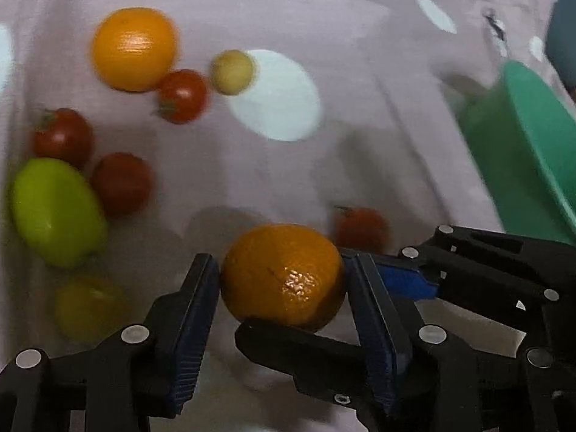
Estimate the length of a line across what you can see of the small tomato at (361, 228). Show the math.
True span ≈ 3.1 cm
Edge pixels: (334, 225), (390, 233)
Apparent span = √((390 − 334)² + (233 − 225)²) = 57 px
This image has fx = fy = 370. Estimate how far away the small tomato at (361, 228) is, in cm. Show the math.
Depth = focal length × true span ÷ apparent span = 370 × 3.1 ÷ 57 = 20.1 cm
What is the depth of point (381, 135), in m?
0.256
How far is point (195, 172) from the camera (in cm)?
18.6
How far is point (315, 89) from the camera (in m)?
0.257
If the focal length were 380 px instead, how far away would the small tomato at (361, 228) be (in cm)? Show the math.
Depth = focal length × true span ÷ apparent span = 380 × 3.1 ÷ 57 = 20.7 cm
